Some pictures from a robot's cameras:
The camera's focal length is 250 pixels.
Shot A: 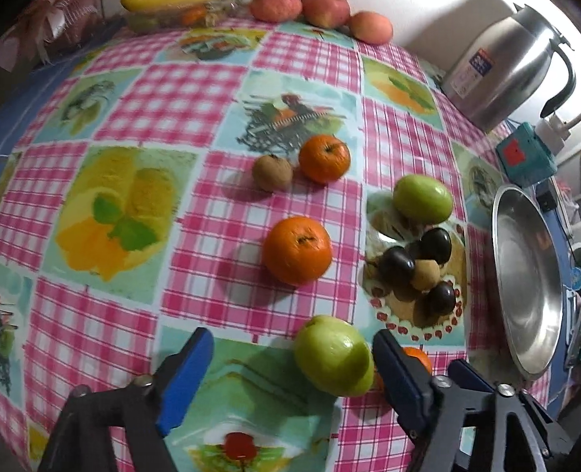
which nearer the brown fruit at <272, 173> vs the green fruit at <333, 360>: the green fruit
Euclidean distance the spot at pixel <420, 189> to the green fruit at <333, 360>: 131 millimeters
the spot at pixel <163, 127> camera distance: 176 millimeters
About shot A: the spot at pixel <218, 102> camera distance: 195 millimeters
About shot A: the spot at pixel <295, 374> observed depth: 132 millimeters
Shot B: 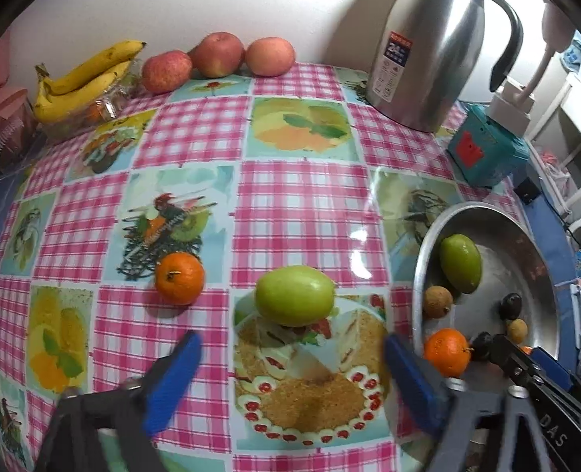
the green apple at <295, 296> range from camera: 139 millimeters
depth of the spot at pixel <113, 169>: 221 millimeters
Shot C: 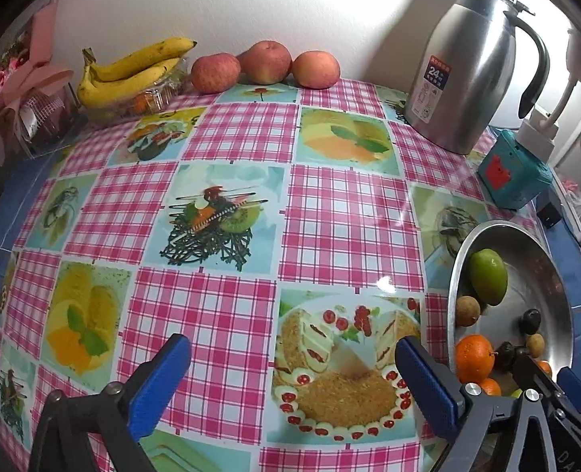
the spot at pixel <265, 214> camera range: 214 millimeters
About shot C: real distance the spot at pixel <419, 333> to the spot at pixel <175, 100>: 453 millimeters
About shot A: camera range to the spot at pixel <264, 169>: 153 millimeters
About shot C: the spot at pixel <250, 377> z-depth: 148 millimeters
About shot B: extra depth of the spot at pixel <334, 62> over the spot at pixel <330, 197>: 131 millimeters
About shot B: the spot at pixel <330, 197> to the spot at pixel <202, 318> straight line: 147 millimeters
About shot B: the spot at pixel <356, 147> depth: 248 millimeters
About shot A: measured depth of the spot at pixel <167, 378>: 66 millimeters
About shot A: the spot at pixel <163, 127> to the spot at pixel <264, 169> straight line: 107 millimeters
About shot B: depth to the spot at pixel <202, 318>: 163 millimeters
